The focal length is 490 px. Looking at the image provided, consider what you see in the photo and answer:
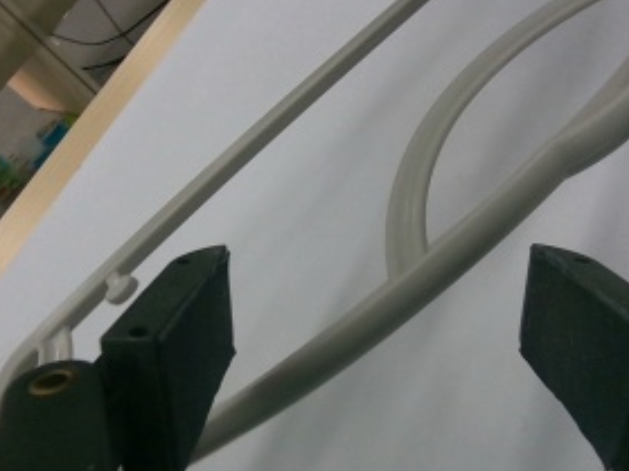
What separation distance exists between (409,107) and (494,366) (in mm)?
161

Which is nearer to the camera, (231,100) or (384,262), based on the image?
(384,262)

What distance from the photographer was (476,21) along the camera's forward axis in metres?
0.301

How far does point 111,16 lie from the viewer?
181.6 centimetres

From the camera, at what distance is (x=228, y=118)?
0.358 metres

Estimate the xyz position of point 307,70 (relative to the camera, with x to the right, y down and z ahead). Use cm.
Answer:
(-0.4, -11.6, 34.7)

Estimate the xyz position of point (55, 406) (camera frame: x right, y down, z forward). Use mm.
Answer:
(-33, 22, 63)

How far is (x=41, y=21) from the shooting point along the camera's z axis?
147.9 cm

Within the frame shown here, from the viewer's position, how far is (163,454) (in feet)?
0.243

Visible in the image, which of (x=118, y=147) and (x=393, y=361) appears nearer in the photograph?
(x=393, y=361)

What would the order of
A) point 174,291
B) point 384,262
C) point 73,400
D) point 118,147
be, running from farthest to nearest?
point 118,147 > point 384,262 > point 174,291 > point 73,400

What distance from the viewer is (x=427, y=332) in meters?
0.217

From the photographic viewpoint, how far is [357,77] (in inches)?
12.67

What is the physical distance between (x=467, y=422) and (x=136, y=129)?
334mm

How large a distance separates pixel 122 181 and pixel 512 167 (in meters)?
0.276

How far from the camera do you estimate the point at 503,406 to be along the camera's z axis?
18.9cm

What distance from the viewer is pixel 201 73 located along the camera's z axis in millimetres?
403

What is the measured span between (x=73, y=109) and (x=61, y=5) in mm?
410

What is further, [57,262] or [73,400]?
[57,262]

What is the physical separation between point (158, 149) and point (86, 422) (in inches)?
13.32

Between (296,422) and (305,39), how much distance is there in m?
0.273

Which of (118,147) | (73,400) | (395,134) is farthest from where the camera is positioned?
(118,147)

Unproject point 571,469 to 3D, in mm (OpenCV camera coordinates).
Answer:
(93, 85, 169)
